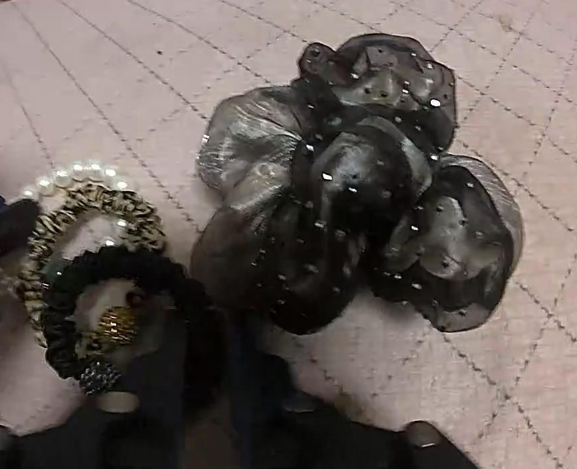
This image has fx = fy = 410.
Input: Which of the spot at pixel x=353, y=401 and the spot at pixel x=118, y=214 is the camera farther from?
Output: spot at pixel x=118, y=214
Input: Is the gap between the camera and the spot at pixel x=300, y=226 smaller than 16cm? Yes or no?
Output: Yes
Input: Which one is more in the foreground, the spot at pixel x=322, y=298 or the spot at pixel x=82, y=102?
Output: spot at pixel x=322, y=298
